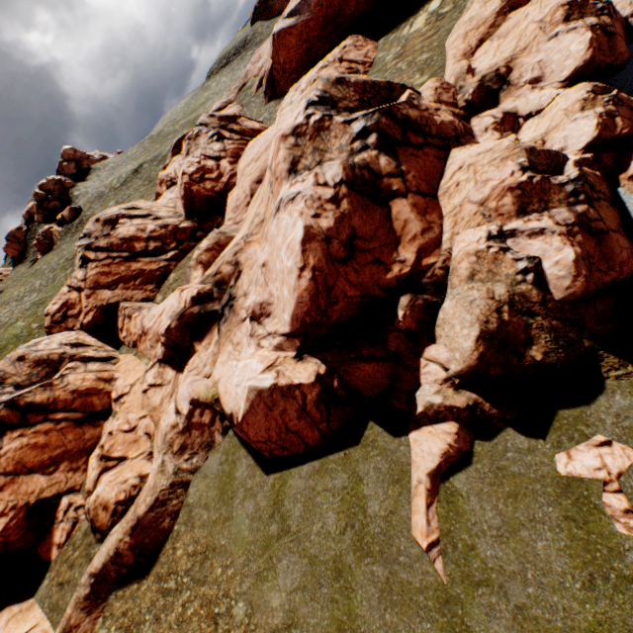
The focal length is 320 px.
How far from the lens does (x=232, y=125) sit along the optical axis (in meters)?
34.0

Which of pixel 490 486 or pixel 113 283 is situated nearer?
pixel 490 486

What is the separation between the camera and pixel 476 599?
791 centimetres

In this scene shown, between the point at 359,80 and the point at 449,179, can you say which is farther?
the point at 359,80

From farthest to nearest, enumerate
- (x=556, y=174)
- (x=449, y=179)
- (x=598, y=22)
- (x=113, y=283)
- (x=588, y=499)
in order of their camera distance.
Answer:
(x=113, y=283) > (x=598, y=22) > (x=449, y=179) > (x=556, y=174) > (x=588, y=499)

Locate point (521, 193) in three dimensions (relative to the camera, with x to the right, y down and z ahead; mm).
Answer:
(6662, -3997, 10273)

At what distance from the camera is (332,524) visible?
10.6 metres

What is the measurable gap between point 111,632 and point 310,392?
43.2ft

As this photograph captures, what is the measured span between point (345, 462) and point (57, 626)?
16322 millimetres

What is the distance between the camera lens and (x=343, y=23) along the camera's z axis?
38031mm

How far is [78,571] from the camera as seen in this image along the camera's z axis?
1587 centimetres

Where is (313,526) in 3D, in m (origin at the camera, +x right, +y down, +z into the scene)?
(-0.12, 7.25, 10.91)

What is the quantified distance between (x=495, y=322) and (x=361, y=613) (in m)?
9.21

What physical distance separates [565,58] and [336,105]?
1049 cm

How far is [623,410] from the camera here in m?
8.37

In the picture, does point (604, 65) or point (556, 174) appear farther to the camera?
point (604, 65)

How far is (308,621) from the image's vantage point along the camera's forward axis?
31.4ft

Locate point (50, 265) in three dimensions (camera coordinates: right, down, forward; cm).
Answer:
(-4738, -909, 5647)

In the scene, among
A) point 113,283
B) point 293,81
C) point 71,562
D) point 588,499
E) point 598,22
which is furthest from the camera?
point 293,81

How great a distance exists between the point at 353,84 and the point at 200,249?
1452 centimetres

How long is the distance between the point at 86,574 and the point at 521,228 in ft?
75.1

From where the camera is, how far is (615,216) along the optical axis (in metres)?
10.8

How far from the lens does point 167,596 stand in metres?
12.6
